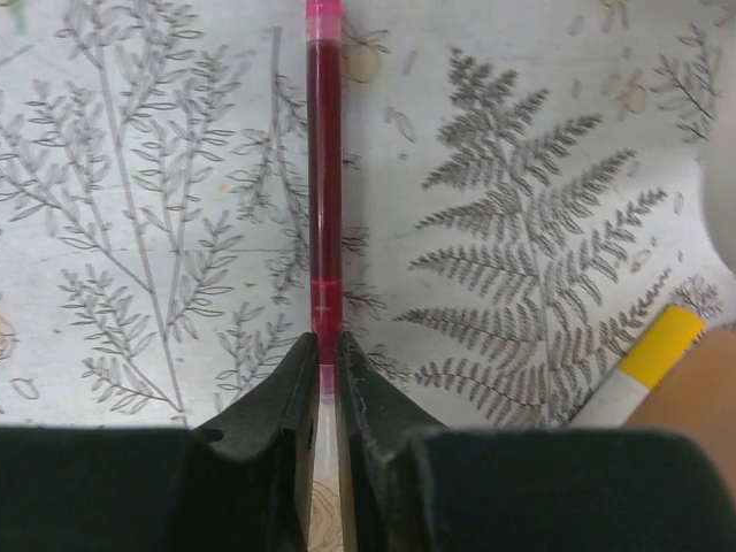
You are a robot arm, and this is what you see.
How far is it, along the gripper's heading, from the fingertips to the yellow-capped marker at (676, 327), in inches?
0.7 in
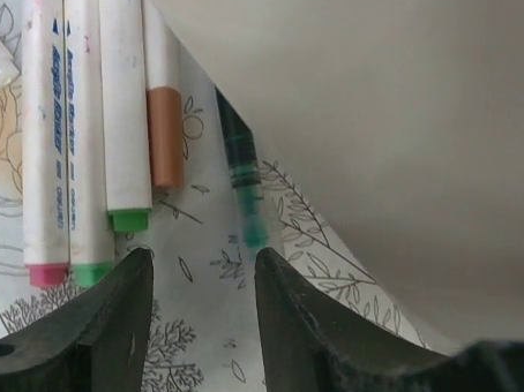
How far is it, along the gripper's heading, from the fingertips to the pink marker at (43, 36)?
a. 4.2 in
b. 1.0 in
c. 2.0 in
c
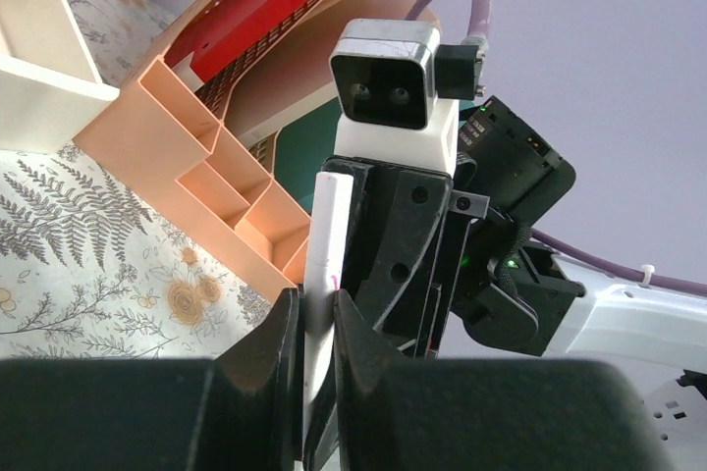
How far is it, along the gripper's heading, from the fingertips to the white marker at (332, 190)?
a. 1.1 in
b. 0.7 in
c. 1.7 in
b
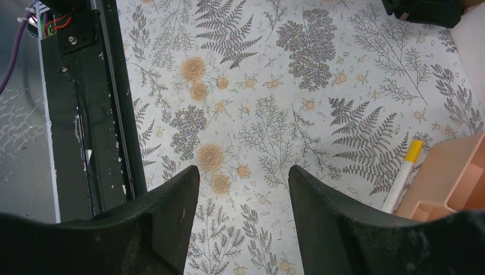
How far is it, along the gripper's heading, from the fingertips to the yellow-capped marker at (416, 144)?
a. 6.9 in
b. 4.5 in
b
